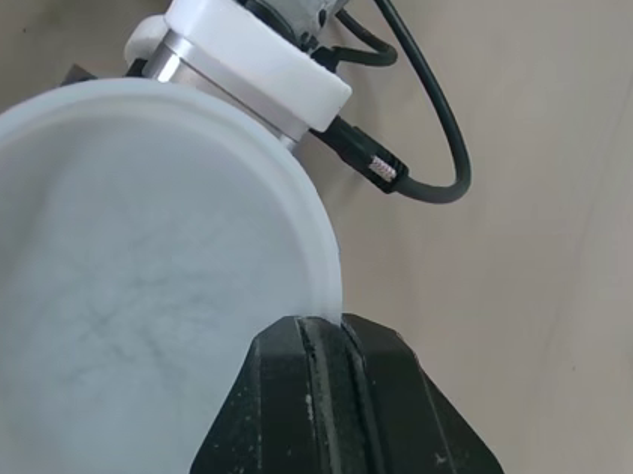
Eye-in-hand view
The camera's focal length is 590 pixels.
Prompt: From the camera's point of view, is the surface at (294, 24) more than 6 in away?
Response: Yes

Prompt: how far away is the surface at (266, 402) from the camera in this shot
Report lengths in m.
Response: That's 0.065 m.

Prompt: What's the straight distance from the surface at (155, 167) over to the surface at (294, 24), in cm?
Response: They're about 13.3 cm apart.

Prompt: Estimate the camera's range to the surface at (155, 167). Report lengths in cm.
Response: Depth: 10.4 cm.

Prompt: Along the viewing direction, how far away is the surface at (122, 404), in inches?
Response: About 4.3 in.

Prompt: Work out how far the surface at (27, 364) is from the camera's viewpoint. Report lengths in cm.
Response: 10.2 cm.

